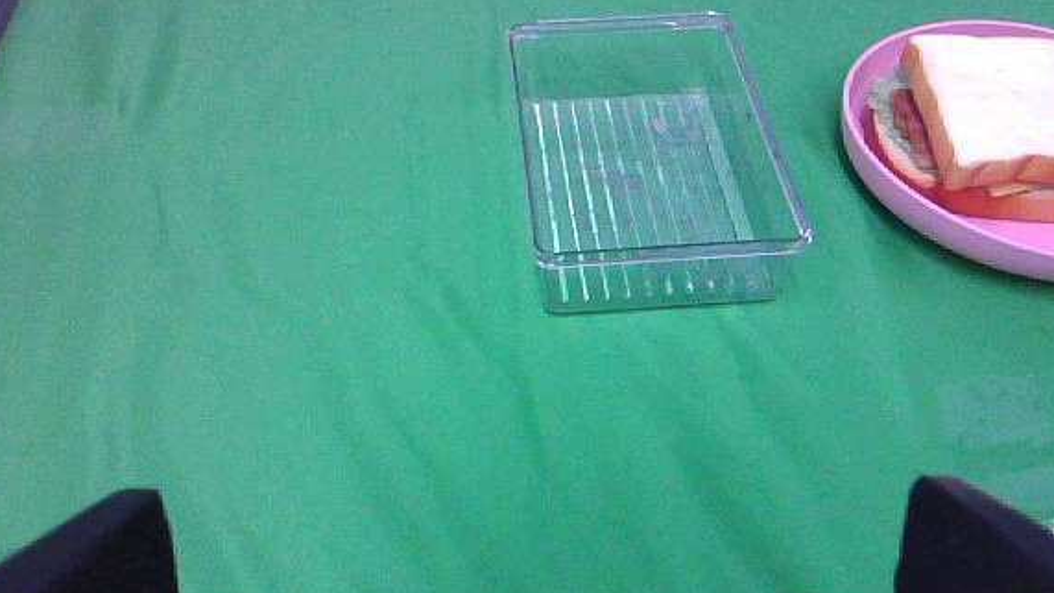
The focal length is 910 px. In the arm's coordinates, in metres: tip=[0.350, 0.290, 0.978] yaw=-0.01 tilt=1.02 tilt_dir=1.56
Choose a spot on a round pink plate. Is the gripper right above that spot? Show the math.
Round pink plate: at (1053, 254)
Spot straight below the gripper: below the picture
Gap right in the picture ≈ 0.260 m
Gap up in the picture ≈ 0.250 m
Picture right, in the arm's axes = (cos(yaw), sin(yaw)) = (cos(-0.01), sin(-0.01)) = (1.000, -0.010)
Picture up, in the arm's axes = (-sin(yaw), cos(yaw)) = (0.010, 1.000)
Move = gap right × picture right + gap up × picture up = 0.260 × (1.000, -0.010) + 0.250 × (0.010, 1.000) = (0.263, 0.247) m
New position = tip + move = (0.350, 0.290) + (0.263, 0.247) = (0.613, 0.537) m
Distance to move = √(0.263² + 0.247²) = 0.361 m
Lined up (within 0.02 m)? 0.361 ≥ 0.02, so no
